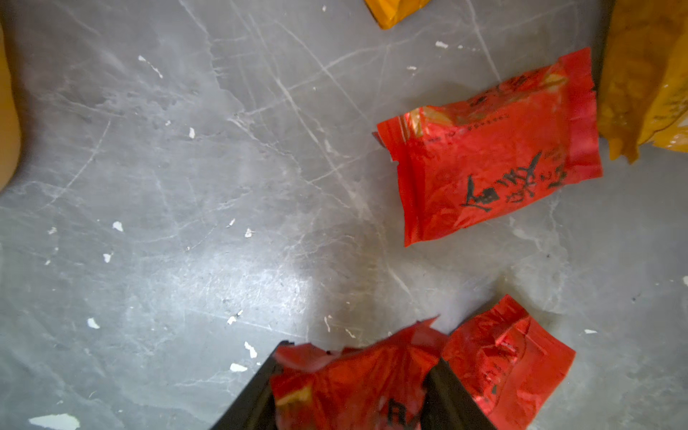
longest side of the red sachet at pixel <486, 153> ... 3.4 in
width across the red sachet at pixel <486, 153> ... 2.0 in
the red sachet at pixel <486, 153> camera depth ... 3.9 in
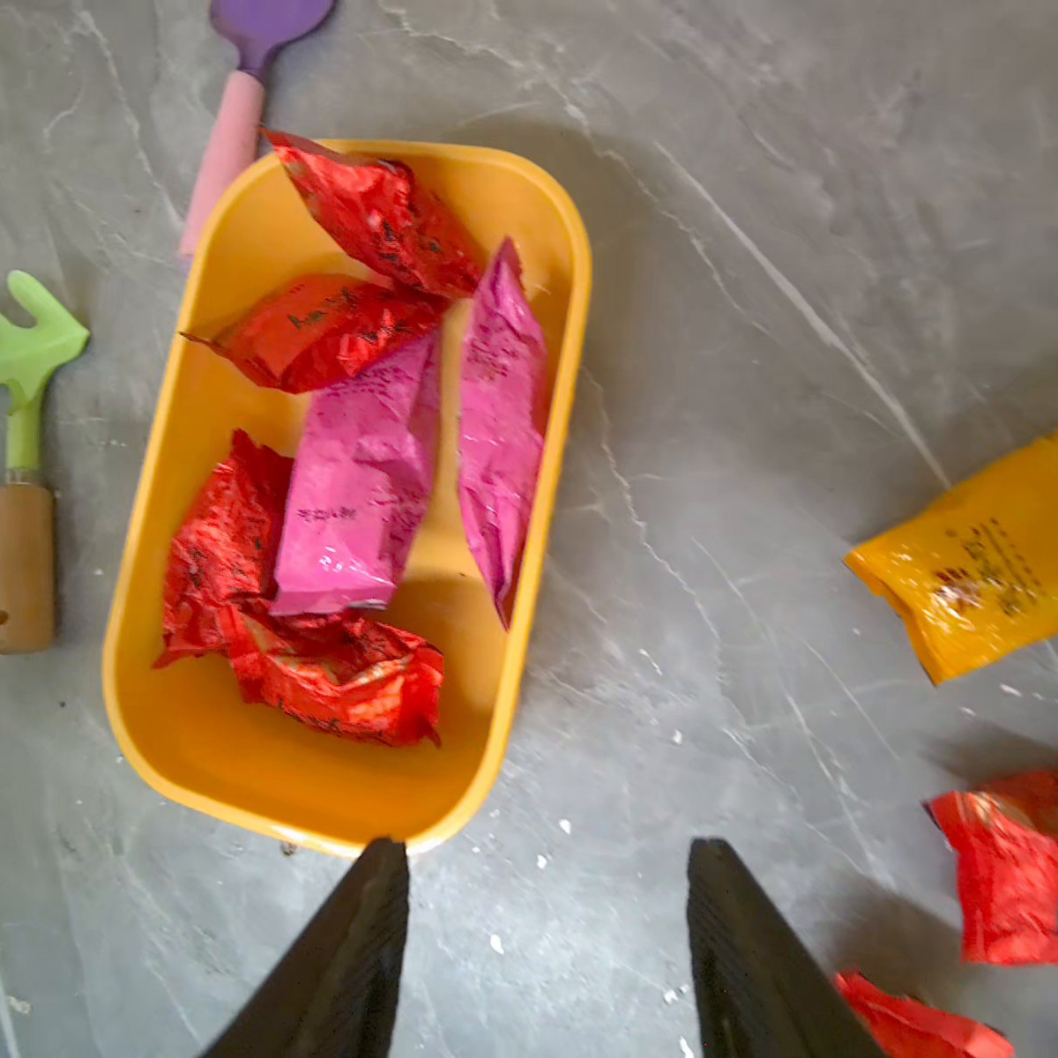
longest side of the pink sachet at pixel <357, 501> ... 4.1 in
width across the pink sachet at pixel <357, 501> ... 2.2 in
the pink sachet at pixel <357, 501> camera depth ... 9.4 in
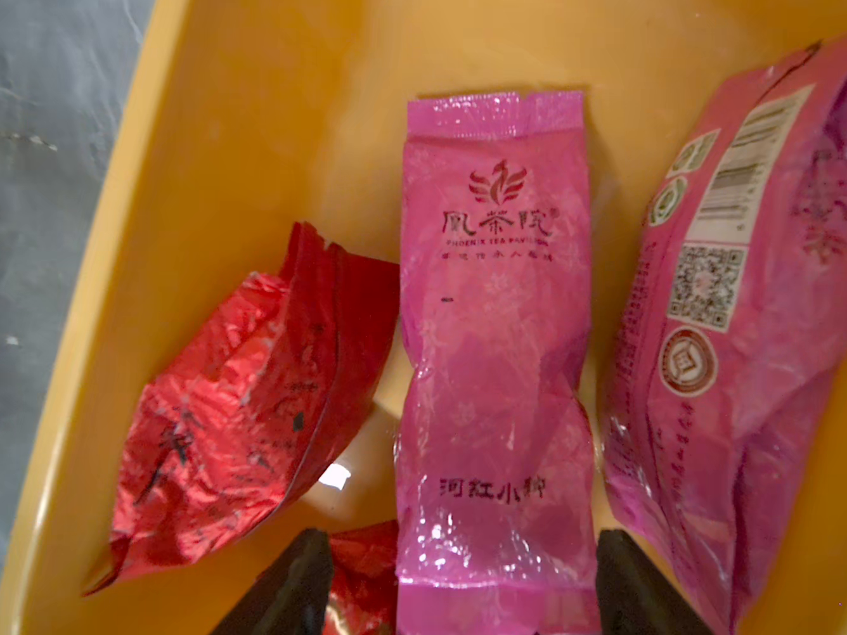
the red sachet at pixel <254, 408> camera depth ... 3.7 in
